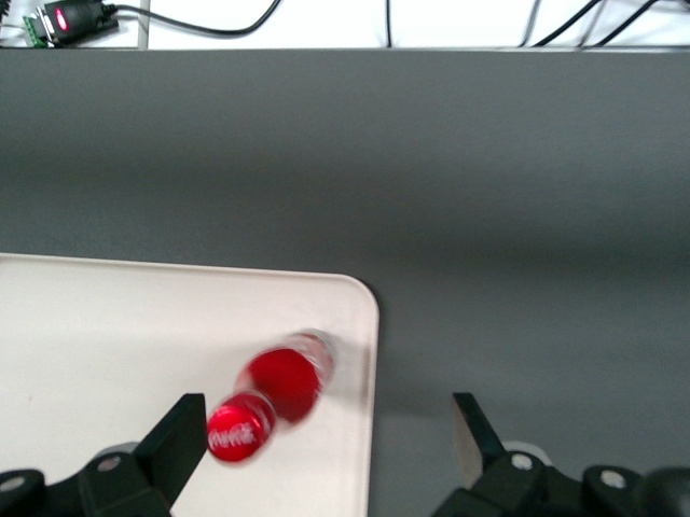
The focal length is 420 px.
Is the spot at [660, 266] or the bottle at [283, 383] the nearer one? bottle at [283, 383]
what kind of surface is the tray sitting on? it's sitting on a plain dark grey surface.
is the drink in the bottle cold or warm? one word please unknown
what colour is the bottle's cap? the cap is red with white lettering.
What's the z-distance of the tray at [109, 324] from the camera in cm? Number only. 37.7
